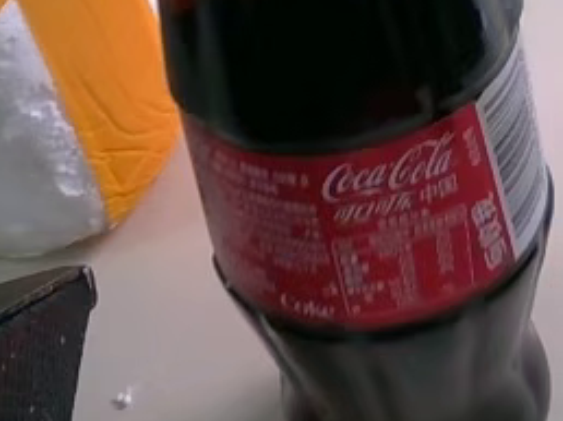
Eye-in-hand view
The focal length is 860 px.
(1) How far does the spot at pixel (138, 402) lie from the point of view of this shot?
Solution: About 20.5 centimetres.
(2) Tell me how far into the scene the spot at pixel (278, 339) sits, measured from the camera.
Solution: That's 13.3 centimetres.
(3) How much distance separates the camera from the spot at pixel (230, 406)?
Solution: It's about 19.8 centimetres away.
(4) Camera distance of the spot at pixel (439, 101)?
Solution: It's 10.2 centimetres away.
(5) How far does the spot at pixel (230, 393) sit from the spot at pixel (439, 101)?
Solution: About 11.7 centimetres, straight-line.
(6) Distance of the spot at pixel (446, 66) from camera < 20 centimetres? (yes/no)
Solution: yes
